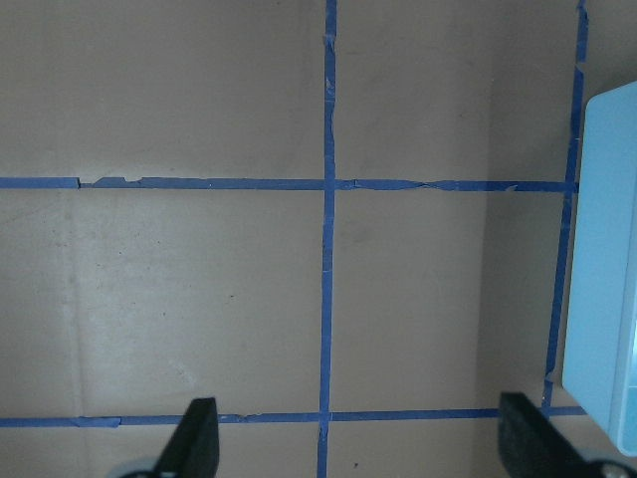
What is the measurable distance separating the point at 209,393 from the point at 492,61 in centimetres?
42.5

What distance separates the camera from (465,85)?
0.435m

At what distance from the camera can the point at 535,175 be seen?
45.3 cm

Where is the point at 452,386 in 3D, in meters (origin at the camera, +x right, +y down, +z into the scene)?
(0.138, 0.155, 0.485)

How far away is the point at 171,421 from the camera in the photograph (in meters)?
0.472

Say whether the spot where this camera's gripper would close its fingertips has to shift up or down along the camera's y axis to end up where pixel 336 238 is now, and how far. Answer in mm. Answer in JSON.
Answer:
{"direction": "up", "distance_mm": 58}

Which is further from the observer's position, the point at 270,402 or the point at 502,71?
the point at 270,402

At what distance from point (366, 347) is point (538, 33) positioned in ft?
1.125

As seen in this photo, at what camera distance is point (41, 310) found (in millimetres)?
445

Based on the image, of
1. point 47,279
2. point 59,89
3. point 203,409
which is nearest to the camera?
point 203,409

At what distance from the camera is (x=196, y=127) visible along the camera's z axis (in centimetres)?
42.6

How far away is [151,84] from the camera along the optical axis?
41.7 centimetres

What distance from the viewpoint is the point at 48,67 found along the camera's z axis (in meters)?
0.409

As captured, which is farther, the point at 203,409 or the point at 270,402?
the point at 270,402

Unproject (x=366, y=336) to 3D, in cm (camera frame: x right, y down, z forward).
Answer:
(4.7, 9.8, 47.0)

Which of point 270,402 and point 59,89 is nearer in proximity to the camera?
point 59,89

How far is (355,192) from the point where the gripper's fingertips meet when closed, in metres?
0.303

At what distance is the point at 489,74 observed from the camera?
1.425ft

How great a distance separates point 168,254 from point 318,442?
0.815ft

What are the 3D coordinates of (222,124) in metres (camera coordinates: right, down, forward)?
(-0.090, -0.105, 0.427)

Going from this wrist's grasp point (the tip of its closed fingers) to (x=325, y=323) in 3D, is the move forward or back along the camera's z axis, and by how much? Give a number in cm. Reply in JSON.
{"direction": "forward", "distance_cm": 30.5}

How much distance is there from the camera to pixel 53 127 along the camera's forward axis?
0.418 m

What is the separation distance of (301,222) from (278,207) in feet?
0.086

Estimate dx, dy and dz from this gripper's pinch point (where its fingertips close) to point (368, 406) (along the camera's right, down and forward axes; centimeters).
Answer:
(3.8, 11.7, 32.2)

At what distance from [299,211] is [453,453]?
310 mm

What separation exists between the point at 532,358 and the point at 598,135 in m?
0.230

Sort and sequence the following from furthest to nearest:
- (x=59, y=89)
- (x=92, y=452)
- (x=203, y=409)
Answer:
(x=92, y=452) > (x=59, y=89) > (x=203, y=409)
